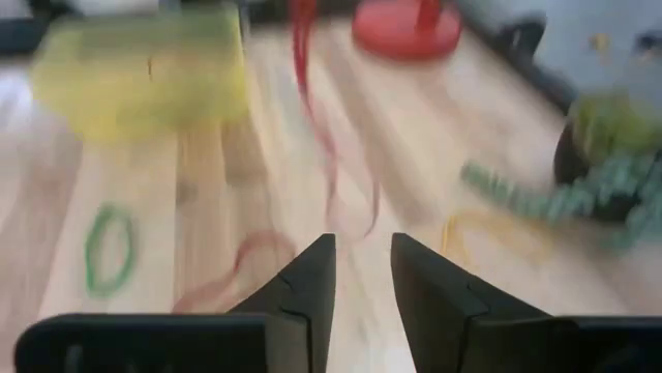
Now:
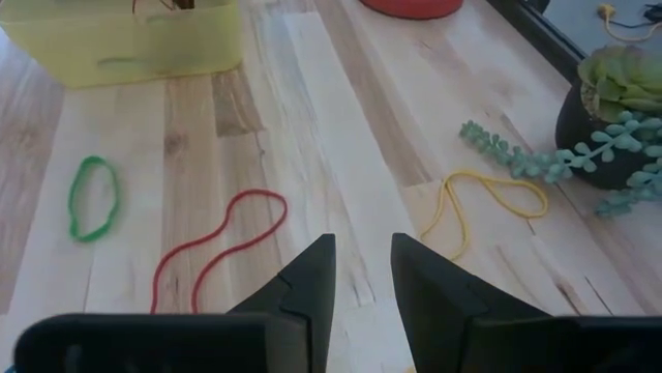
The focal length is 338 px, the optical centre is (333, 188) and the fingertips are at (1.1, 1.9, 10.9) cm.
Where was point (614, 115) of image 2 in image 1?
[608, 151]
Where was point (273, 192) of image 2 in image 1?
[281, 237]
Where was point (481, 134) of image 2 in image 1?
[482, 173]
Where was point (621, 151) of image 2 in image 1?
[617, 186]
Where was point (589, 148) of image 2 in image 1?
[586, 181]
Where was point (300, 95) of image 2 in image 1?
[305, 142]
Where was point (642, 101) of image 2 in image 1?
[634, 138]
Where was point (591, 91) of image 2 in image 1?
[583, 130]
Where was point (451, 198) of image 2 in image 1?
[455, 237]
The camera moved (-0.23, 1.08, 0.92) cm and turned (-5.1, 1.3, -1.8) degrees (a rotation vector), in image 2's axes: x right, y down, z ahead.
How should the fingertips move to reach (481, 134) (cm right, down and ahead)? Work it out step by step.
Match in image 1: (482, 173)
Lens distortion: small, but there's too little parallax to triangulate reliably
Estimated depth ~ 28.6 cm
Right of the camera = (x - centre x) * depth / focal length = (481 - 333) * 28.6 / 338 = 12.5 cm
Down from the camera = (y - centre y) * depth / focal length = (134 - 188) * 28.6 / 338 = -4.6 cm
Offset = (right, down, depth) - fingertips = (12.5, -4.6, 28.6) - (1.1, 1.9, 10.9) = (11.4, -6.5, 17.7) cm
Would the fingertips close on that exact spot? no
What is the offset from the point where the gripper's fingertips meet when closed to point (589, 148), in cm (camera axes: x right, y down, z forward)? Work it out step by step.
Match in image 1: (586, 181)
Lens distortion: small
Without the rotation = (586, 181) rotated by (5.1, -1.3, 1.8) degrees = (576, 159)
Parallax in x = 576 - 589 = -13 px
Pixels from centre = 576 - 333 = 243 px
Depth = (focal length * move right - pixels from centre * move ahead) / parallax = (338 * (-0.23) - 243 * 0.92) / (-13) = (-77.74 - 223.56) / (-13) = -301.3 / (-13) = 23.2 cm
Right of the camera ~ 17.8 cm
Down from the camera ~ -2.8 cm
Offset = (right, down, depth) - fingertips = (17.8, -2.8, 23.2) - (1.1, 1.9, 10.9) = (16.7, -4.7, 12.3) cm
Would the fingertips close on that exact spot? no
